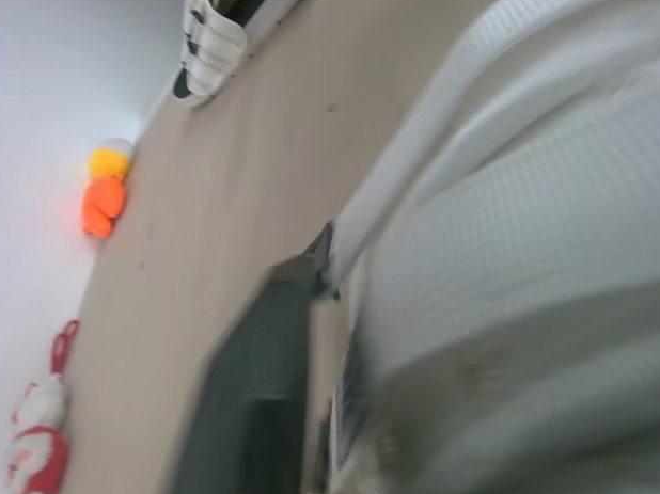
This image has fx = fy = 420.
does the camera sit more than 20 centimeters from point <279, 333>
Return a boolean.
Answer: False
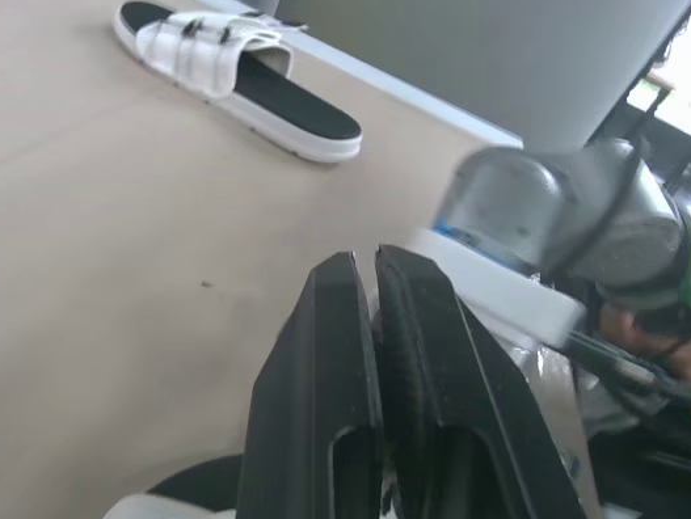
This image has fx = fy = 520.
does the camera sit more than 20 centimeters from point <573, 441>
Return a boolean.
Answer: True
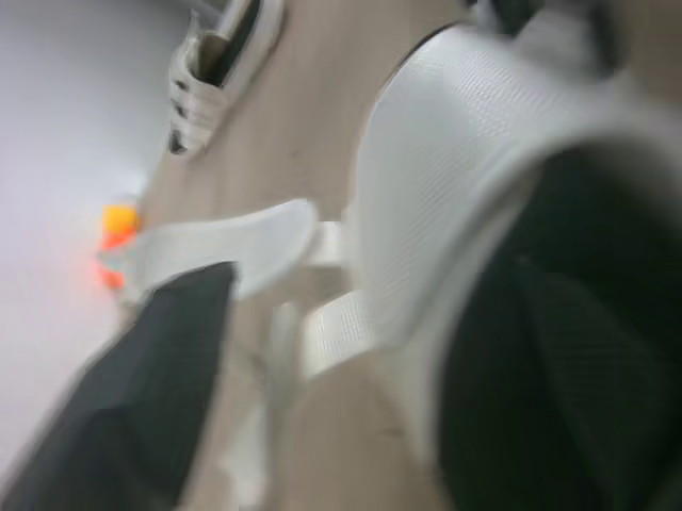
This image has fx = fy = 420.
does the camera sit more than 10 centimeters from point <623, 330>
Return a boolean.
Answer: False
